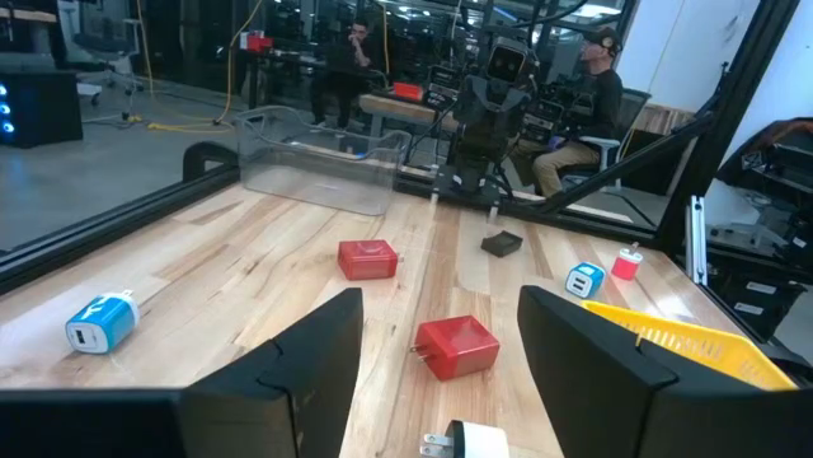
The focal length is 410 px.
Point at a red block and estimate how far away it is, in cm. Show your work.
Position in the image: (459, 346)
Edge pixels: (420, 356), (492, 335)
Apparent size = sqrt((492 - 420)^2 + (356 - 335)^2) = 75 px
Real size ≈ 6.5 cm
Distance = focal length * real size / apparent size = 410 * 6.5 / 75 = 35.5 cm
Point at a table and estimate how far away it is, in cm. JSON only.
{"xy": [292, 305], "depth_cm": 39.4}
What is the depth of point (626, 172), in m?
0.699
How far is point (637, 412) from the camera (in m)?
0.061
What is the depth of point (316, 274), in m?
0.451
